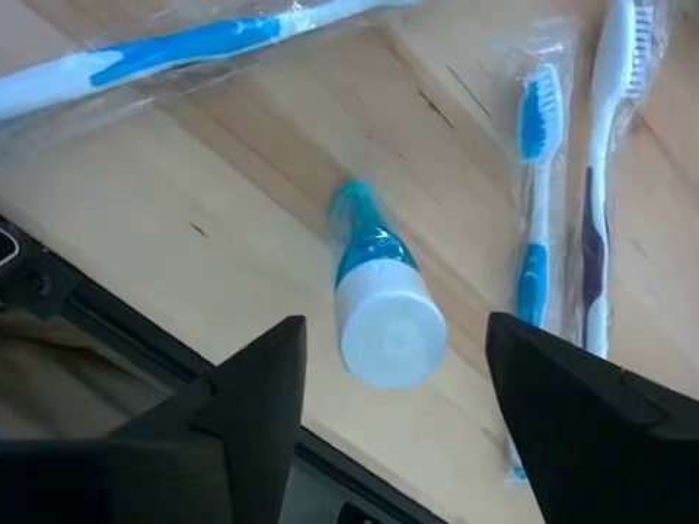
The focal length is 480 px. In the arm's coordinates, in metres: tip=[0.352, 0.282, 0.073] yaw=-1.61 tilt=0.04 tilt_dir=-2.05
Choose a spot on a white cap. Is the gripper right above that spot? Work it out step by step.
White cap: pixel (379, 297)
Spot straight below the gripper: (407, 337)
Gap right in the image ~ -0.008 m
Gap up in the image ~ 0.014 m
Image right, in the arm's axes = (cos(yaw), sin(yaw)) = (cos(-1.61), sin(-1.61)) = (-0.039, -0.999)
Image up, in the arm's axes = (-sin(yaw), cos(yaw)) = (0.999, -0.039)
Move = gap right * image right + gap up * image up = -0.008 * (-0.039, -0.999) + 0.014 * (0.999, -0.039) = (0.014, 0.007) m
Goal = tip + move = (0.352, 0.282) + (0.014, 0.007) = (0.366, 0.289) m
Distance to move = sqrt(0.014**2 + 0.007**2) = 0.016 m
Lined up (within 0.02 m)? 0.016 < 0.02, so yes
